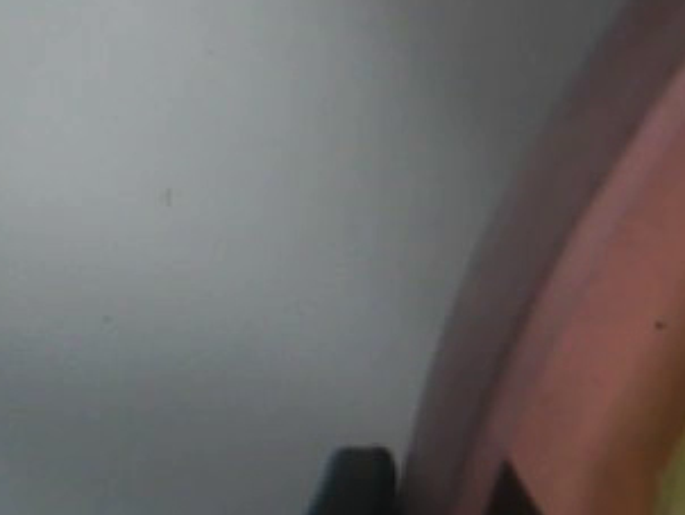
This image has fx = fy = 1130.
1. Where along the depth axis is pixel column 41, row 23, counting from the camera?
about 21.9 cm
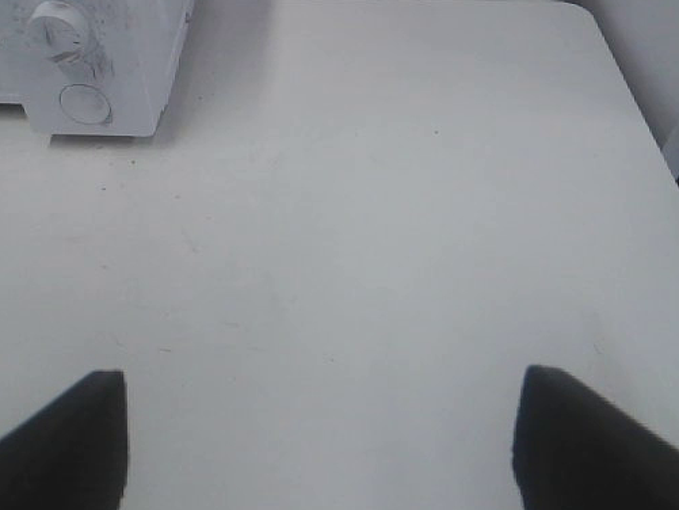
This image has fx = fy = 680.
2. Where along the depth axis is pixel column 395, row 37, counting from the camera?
about 64.0 cm
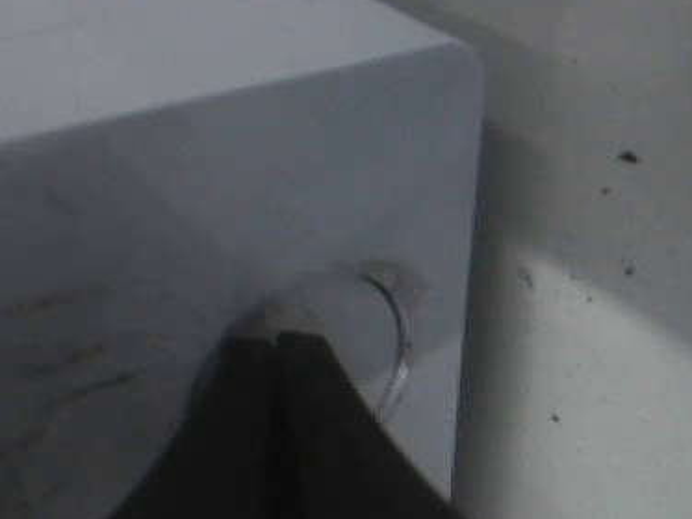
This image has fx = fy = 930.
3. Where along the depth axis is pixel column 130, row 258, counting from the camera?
about 10.2 cm
